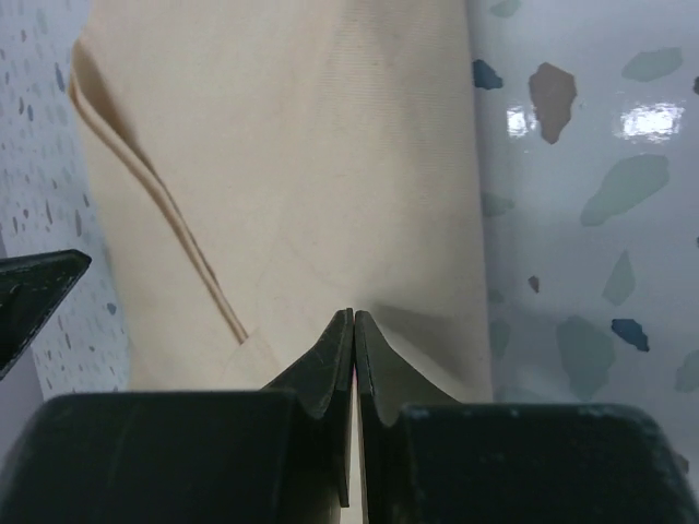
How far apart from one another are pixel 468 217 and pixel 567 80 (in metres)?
0.047

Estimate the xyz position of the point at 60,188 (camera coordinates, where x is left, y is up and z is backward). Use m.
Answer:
(0.263, 0.071, -0.375)

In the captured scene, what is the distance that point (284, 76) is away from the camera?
0.176 m

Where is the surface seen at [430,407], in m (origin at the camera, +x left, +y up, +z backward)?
(-0.006, -0.011, -0.033)

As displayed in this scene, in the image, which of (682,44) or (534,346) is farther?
(534,346)

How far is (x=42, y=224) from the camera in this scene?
43.6 centimetres

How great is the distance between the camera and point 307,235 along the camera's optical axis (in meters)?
0.186

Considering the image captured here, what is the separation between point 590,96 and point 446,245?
0.192 feet

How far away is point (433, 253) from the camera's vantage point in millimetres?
147

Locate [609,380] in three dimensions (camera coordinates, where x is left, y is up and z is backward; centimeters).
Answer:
(-7.4, -3.3, -12.5)

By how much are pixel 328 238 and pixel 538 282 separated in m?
0.084

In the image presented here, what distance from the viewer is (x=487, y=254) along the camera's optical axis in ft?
0.459

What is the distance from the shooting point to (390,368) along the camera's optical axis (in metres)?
0.092

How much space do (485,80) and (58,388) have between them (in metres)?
0.649

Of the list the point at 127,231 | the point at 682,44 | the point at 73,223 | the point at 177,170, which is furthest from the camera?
the point at 73,223

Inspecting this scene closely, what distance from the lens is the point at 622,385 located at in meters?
0.123

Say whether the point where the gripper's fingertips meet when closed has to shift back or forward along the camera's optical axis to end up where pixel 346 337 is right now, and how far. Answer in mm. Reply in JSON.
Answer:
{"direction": "back", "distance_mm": 34}

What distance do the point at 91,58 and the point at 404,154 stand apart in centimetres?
24.8

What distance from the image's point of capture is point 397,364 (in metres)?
0.095

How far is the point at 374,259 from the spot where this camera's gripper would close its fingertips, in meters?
0.026

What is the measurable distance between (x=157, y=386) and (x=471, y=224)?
0.274 metres

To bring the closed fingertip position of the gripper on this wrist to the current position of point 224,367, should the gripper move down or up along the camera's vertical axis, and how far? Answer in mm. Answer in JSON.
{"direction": "down", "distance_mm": 40}

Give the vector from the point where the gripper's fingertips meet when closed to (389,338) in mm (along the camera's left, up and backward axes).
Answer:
(-14, -10, -19)

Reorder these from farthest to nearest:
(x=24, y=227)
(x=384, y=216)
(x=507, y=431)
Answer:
(x=24, y=227), (x=384, y=216), (x=507, y=431)

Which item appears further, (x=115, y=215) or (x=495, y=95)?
(x=115, y=215)

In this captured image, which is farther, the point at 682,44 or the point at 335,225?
the point at 335,225

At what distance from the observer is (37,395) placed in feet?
2.307
